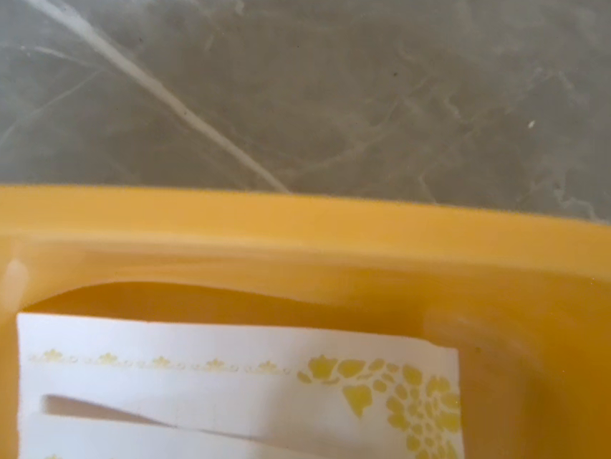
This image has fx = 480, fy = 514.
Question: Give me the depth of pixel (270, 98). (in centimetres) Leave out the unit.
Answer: 12.9

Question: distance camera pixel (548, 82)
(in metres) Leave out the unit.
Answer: 0.125

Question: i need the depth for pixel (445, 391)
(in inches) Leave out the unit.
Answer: 4.2

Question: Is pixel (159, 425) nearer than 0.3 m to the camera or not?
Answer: yes

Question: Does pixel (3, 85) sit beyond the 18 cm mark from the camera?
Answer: no

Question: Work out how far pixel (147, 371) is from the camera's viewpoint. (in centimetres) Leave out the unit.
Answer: 11.0

